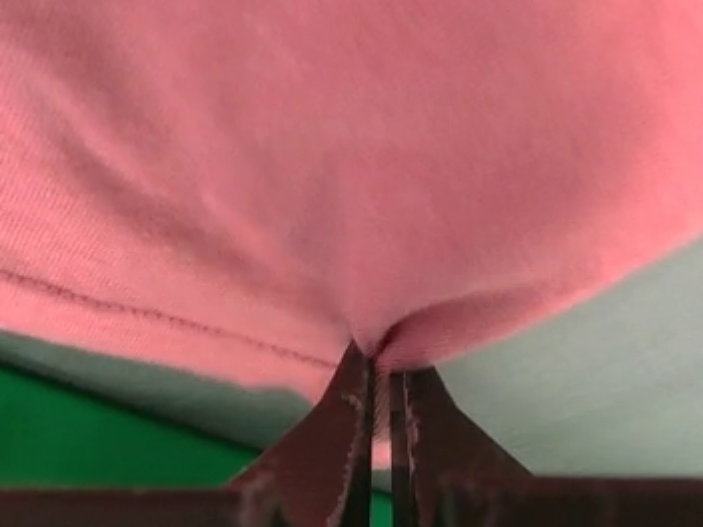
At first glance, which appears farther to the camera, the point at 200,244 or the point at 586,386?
the point at 586,386

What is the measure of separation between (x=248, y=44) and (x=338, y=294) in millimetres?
50

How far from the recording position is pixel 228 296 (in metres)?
0.144

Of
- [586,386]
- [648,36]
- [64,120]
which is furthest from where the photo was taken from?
[586,386]

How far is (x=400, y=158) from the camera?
0.104 meters

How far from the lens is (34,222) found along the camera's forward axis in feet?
0.426

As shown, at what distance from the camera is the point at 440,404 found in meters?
0.109

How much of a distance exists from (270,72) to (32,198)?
0.163 ft

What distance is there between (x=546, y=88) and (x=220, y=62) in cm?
4.0

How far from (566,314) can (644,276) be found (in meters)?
0.017

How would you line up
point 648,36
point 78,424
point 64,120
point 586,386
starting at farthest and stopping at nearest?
point 78,424 → point 586,386 → point 64,120 → point 648,36

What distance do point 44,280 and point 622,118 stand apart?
0.338 ft

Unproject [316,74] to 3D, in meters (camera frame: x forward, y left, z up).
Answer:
(0.097, 0.004, 0.023)

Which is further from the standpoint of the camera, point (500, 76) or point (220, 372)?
point (220, 372)

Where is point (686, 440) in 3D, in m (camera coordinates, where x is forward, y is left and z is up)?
(0.168, -0.074, -0.039)

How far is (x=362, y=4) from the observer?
0.087 meters

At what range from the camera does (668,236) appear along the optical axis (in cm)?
10.7

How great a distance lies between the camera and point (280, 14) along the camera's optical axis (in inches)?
3.57

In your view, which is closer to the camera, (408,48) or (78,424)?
(408,48)

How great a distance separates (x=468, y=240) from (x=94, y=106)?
0.054 m

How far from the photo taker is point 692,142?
3.66 inches

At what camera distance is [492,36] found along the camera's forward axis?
0.287ft

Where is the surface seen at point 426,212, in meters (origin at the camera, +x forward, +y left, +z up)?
(0.110, -0.011, 0.007)
